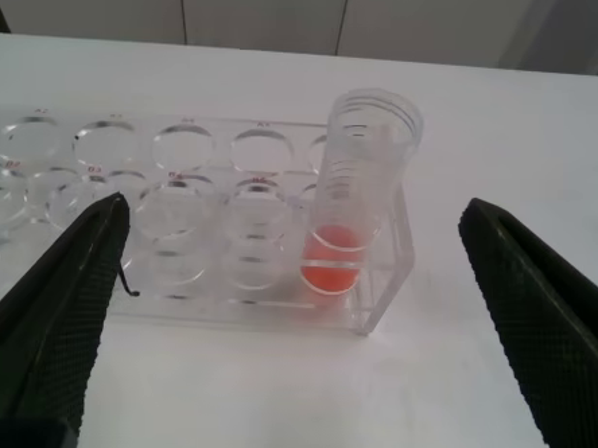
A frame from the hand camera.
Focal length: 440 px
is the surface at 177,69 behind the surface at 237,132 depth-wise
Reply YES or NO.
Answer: YES
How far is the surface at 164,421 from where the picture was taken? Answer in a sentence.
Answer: That's 188 mm.
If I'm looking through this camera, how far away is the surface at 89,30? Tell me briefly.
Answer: Roughly 976 mm.
